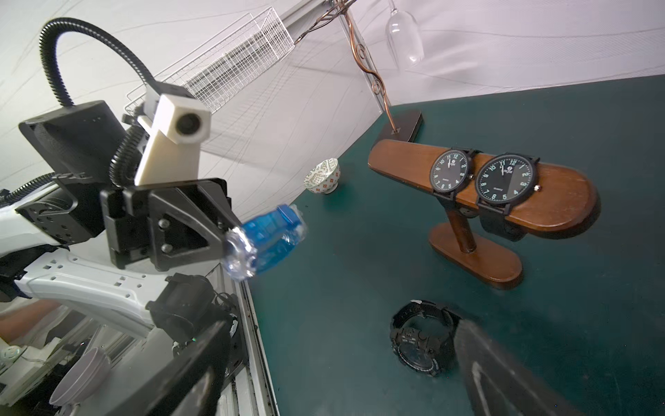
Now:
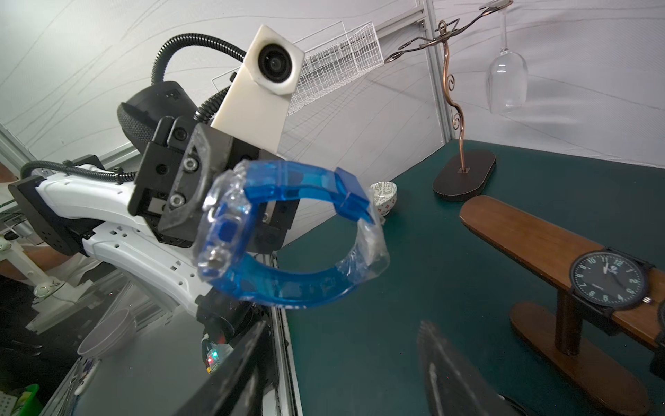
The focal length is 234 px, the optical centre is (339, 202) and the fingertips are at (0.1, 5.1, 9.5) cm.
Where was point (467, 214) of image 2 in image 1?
[372, 159]
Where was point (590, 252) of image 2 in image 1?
[441, 156]
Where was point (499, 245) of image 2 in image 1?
[392, 175]
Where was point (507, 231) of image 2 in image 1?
[396, 162]
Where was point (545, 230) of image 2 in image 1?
[418, 151]
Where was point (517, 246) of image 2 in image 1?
[403, 171]
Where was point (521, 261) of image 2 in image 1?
[404, 181]
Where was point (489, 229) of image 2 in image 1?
[386, 165]
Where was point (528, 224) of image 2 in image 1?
[409, 151]
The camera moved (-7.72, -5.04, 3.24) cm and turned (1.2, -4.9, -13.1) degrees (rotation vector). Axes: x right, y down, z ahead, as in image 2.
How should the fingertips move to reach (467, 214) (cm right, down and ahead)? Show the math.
Match in image 1: (372, 159)
Lens distortion: small
Corrected for the turn = (372, 159) rotated by (-1.2, 4.9, 13.1) degrees = (401, 174)
Shift in x = 401 - 467 = -66 px
Pixels from centre = 401 - 339 = 62 px
Depth = (focal length × move right - pixels from centre × move ahead) / shift = (234 × (-7.72) - 62 × 3.24) / (-66) = (-1806.48 - 200.88) / (-66) = -2007.36 / (-66) = 30.4 cm
Right of the camera ≈ 16.5 cm
Down from the camera ≈ 1.4 cm
Offset = (right, down, depth) - fingertips = (16.5, 1.4, 30.4) - (0.1, 5.1, 9.5) = (16.4, -3.7, 20.9) cm
Between the fingers? no
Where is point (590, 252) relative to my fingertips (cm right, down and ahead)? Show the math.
Match in image 1: (441, 156)
Lens distortion: small
Corrected for the turn = (441, 156) rotated by (-1.2, 4.9, 13.1) degrees = (473, 187)
Shift in x = 473 - 590 = -117 px
Pixels from centre = 473 - 339 = 134 px
Depth = (focal length × move right - pixels from centre × move ahead) / shift = (234 × (-7.72) - 134 × 3.24) / (-117) = (-1806.48 - 434.16) / (-117) = -2240.64 / (-117) = 19.2 cm
Right of the camera ≈ 20.7 cm
Down from the camera ≈ 3.9 cm
Offset = (right, down, depth) - fingertips = (20.7, 3.9, 19.2) - (0.1, 5.1, 9.5) = (20.6, -1.2, 9.7) cm
Between the fingers? no
